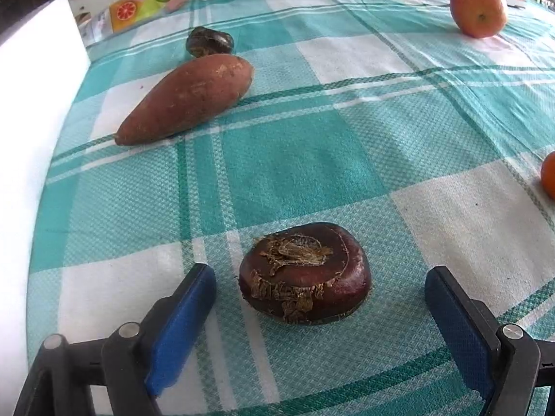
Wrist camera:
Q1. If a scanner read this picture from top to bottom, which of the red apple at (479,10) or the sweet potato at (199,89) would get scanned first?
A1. the red apple

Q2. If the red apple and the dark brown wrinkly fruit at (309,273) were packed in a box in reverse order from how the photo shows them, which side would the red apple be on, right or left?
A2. left

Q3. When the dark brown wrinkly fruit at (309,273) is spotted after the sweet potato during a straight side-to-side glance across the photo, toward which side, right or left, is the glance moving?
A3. right

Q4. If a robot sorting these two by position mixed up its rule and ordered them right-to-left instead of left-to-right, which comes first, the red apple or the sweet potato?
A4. the red apple

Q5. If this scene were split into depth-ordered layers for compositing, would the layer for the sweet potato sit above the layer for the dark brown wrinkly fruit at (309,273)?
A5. no

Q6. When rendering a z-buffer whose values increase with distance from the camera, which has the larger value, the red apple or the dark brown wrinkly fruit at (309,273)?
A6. the red apple

